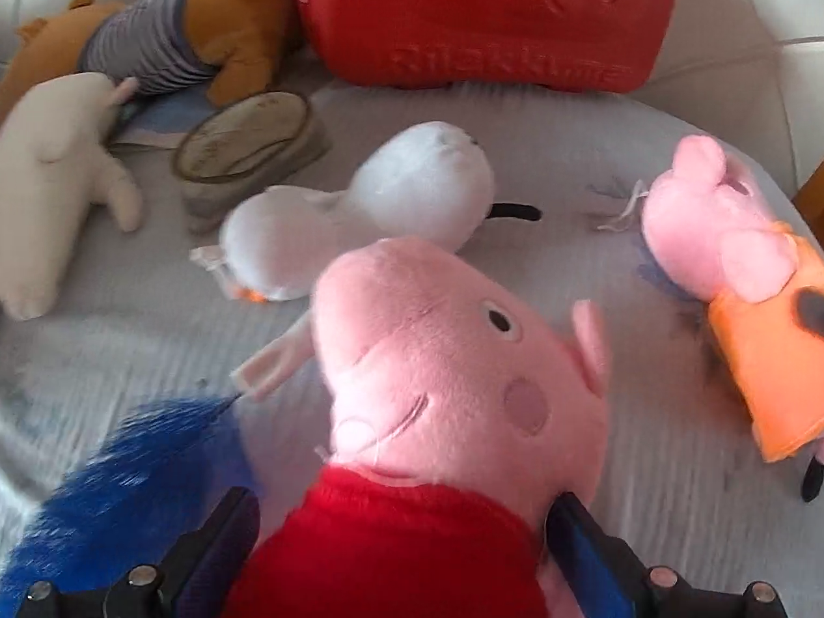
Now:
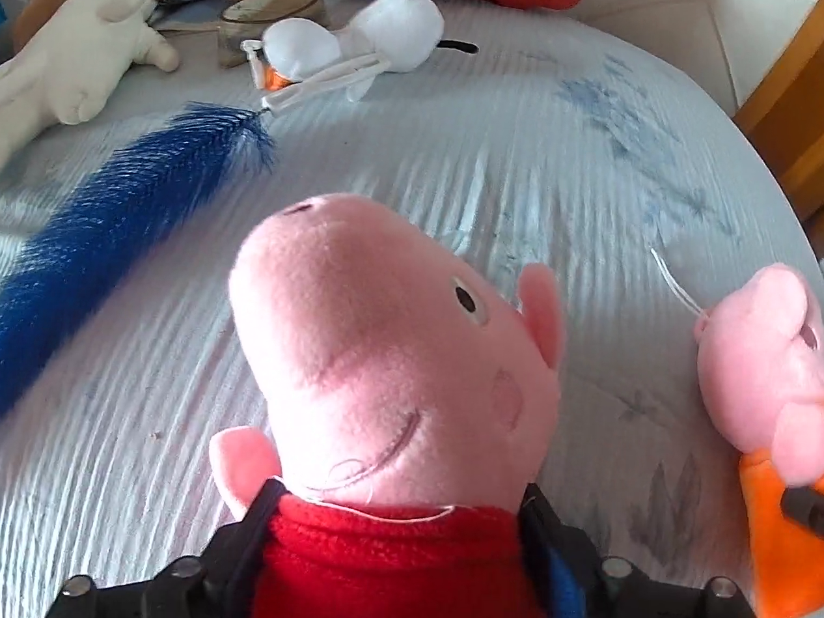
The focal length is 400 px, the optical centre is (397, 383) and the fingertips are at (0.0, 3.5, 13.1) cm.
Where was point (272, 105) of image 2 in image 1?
[247, 384]
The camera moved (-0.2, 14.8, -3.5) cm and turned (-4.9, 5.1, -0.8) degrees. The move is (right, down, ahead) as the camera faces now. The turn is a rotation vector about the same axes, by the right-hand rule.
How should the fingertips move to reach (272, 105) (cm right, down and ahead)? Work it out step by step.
Same point in image 1: (247, 384)
Lens distortion: too large to triangulate
Depth ≈ 18.0 cm
Right of the camera ≈ -7.1 cm
Down from the camera ≈ -15.9 cm
Offset = (right, down, depth) - fingertips = (-7.1, -15.9, 18.0) - (0.0, 3.5, 13.1) = (-7.1, -19.4, 4.9) cm
Between the fingers? no
